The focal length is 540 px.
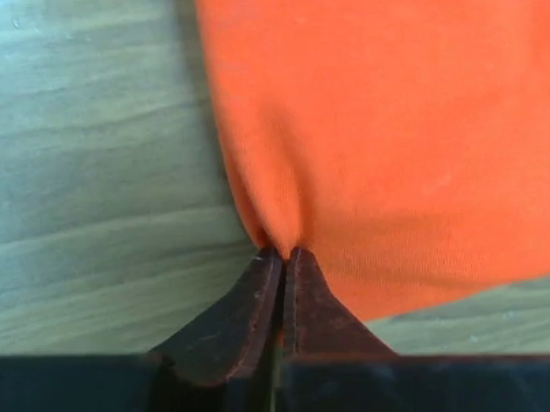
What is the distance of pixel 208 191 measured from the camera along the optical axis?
0.460 feet

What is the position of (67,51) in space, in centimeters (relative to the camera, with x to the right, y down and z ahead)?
(-4.6, -3.4, 12.1)

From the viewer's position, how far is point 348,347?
8.0 centimetres

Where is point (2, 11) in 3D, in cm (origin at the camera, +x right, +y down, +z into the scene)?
(-5.7, -4.1, 11.5)

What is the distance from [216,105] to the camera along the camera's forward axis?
0.131 m

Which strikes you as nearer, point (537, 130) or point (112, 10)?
point (112, 10)

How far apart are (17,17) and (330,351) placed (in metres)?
0.096

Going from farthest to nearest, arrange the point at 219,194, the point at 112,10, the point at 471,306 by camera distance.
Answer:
1. the point at 471,306
2. the point at 219,194
3. the point at 112,10

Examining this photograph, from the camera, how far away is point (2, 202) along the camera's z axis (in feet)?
0.422

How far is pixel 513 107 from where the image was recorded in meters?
0.153

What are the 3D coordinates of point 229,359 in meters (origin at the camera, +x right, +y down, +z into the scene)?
(-0.006, 0.021, 0.075)

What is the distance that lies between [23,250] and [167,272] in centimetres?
3.5

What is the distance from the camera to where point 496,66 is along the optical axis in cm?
14.7

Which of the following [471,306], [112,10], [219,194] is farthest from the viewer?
[471,306]

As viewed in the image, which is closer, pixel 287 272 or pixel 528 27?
pixel 287 272

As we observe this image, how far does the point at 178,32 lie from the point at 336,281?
8.1 cm

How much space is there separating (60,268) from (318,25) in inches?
3.49

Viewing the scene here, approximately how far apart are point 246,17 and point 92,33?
0.035 m

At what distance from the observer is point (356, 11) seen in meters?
0.132

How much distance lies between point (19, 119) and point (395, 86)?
0.093 meters

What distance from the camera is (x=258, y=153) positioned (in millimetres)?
135

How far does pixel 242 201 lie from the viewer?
0.141 m
